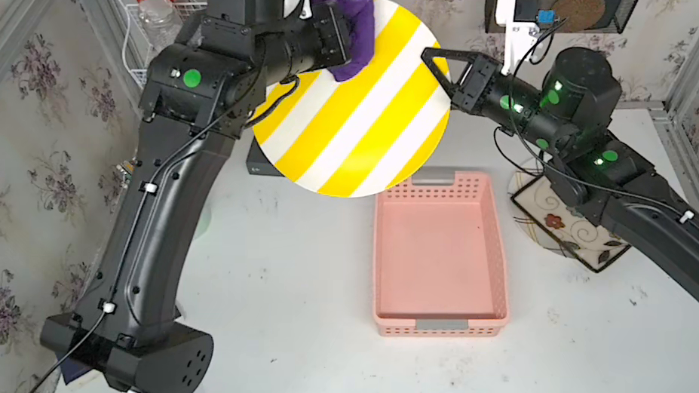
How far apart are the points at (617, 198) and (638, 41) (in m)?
0.756
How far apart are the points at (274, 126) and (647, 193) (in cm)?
43.2
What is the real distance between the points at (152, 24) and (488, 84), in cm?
55.9
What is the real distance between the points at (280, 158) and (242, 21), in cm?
24.3
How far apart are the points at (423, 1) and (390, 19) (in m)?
0.439
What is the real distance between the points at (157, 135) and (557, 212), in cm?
78.0
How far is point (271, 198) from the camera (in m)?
1.081
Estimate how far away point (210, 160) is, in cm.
45.0
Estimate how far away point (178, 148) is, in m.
0.434
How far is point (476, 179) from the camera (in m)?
1.008
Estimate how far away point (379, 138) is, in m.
0.673
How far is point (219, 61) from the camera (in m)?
0.449
